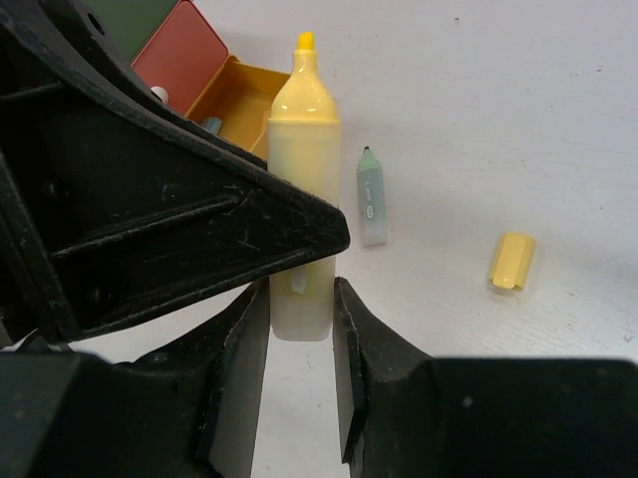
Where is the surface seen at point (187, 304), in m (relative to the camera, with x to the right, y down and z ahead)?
(-0.037, 0.017, 0.109)

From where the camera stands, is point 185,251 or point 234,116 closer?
point 185,251

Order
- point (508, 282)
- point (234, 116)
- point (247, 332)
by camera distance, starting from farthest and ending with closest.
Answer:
point (234, 116), point (508, 282), point (247, 332)

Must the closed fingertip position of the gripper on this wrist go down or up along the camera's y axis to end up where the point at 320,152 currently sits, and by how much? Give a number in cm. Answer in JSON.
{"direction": "up", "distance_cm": 4.5}

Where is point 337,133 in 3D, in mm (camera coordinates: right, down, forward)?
(6, -35, 124)

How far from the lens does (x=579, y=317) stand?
25.8cm

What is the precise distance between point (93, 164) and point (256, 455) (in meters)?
0.293

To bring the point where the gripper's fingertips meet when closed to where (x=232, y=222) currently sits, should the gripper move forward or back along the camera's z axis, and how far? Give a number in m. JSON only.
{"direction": "back", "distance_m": 0.038}

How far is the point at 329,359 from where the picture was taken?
1.067ft

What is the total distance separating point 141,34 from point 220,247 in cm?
34.0

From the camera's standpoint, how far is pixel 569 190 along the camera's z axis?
0.291 m

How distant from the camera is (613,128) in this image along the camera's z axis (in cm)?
29.4

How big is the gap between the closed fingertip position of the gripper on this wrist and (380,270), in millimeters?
195

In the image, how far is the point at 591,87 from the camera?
1.027ft

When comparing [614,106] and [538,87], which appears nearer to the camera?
[614,106]

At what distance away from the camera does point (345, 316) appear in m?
0.104

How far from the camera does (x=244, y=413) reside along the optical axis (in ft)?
0.300

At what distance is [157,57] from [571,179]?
1.249 ft

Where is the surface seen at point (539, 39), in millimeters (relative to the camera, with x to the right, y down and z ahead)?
(201, -187, 351)

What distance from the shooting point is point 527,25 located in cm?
36.2

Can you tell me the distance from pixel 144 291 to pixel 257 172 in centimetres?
4.7

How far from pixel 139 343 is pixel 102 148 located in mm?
382

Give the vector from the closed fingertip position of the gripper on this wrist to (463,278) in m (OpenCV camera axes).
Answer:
(0.118, 0.009, 0.153)

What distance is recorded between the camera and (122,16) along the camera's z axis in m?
0.339

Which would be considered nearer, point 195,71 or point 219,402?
point 219,402

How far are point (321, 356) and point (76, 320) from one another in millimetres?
251

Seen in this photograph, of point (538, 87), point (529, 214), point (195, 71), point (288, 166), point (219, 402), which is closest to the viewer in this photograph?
point (219, 402)
